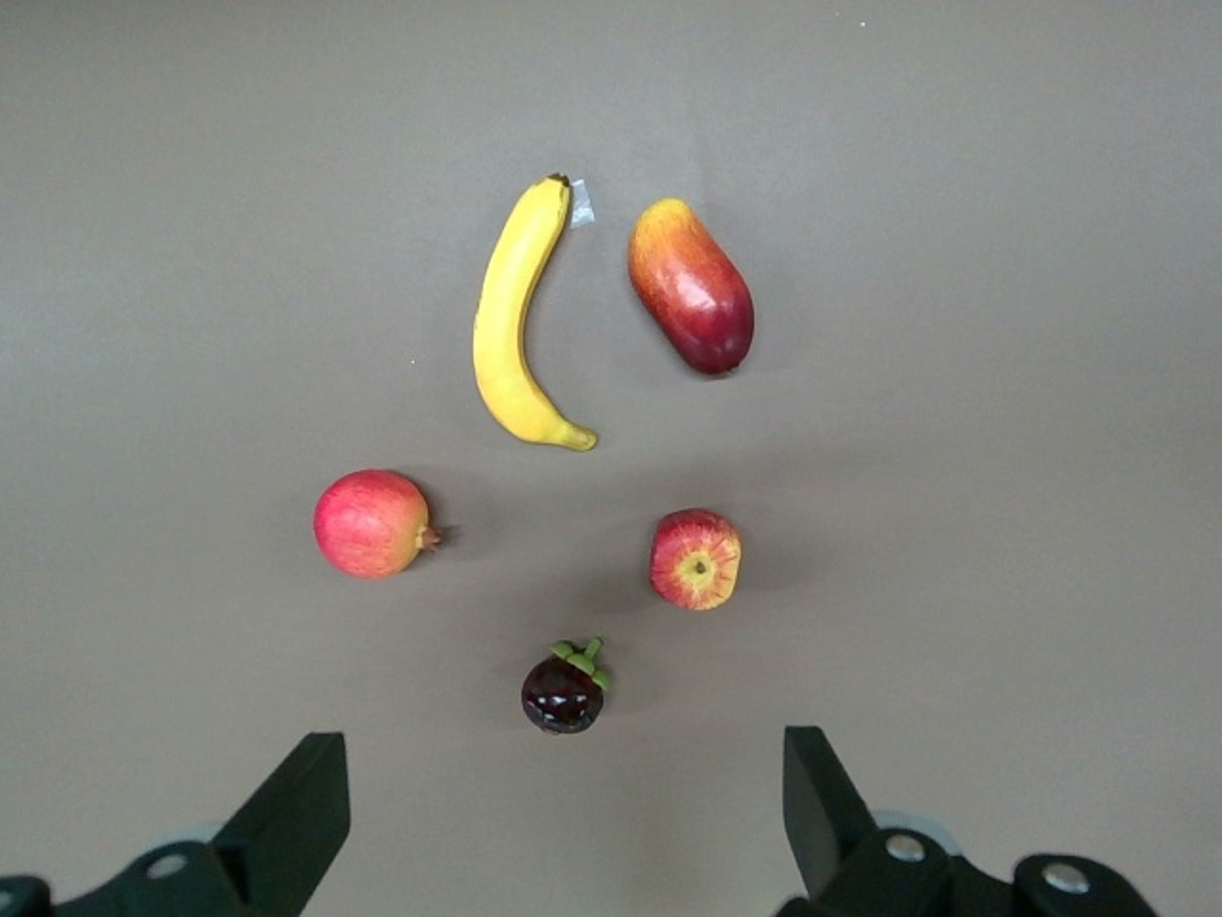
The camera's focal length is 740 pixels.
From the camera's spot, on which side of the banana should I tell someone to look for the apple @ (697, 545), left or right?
right
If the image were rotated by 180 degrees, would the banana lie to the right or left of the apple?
right
